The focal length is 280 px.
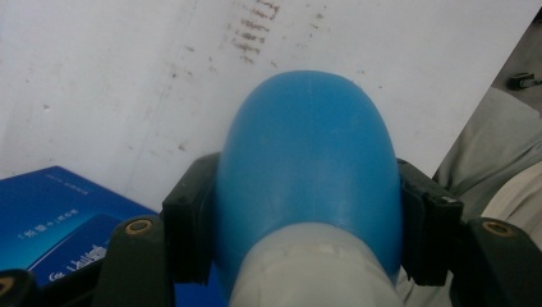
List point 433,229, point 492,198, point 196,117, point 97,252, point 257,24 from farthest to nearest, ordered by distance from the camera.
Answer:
point 492,198, point 196,117, point 257,24, point 97,252, point 433,229

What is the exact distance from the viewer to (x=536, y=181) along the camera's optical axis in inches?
14.92

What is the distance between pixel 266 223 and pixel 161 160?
25.9 centimetres

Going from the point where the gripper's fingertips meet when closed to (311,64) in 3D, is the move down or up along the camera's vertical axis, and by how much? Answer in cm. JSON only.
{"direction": "up", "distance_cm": 9.5}

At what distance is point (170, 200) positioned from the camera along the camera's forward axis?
75 millimetres

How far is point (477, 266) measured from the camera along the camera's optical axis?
64 mm

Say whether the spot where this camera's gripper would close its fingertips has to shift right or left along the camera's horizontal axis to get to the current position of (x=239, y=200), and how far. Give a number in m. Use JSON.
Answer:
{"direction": "left", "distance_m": 0.019}

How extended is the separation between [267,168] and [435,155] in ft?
0.89

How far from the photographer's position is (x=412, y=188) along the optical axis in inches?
3.29

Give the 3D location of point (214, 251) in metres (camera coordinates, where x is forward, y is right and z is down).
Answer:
(0.085, -0.017, 0.030)

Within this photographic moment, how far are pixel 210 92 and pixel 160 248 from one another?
0.24m

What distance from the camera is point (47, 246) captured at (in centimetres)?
20.8

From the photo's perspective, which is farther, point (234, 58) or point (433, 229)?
point (234, 58)

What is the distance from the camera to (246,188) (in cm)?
8.0

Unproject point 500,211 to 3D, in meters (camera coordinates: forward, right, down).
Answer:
(0.385, 0.324, 0.082)

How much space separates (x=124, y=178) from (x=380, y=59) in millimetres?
301

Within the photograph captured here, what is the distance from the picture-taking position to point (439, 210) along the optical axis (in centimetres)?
7.3

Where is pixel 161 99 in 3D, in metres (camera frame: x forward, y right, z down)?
(0.291, -0.114, -0.057)

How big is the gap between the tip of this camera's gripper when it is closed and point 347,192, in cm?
3.8

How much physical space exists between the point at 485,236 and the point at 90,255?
25.5cm

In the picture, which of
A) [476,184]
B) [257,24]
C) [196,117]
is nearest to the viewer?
[257,24]

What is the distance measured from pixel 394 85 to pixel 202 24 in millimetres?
200

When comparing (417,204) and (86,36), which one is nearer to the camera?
(417,204)

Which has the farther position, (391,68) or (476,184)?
(476,184)

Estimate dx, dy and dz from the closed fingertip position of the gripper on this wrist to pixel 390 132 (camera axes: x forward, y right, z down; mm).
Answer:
(174, 114, -28)

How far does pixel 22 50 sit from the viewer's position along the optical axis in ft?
0.95

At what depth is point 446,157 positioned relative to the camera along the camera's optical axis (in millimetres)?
431
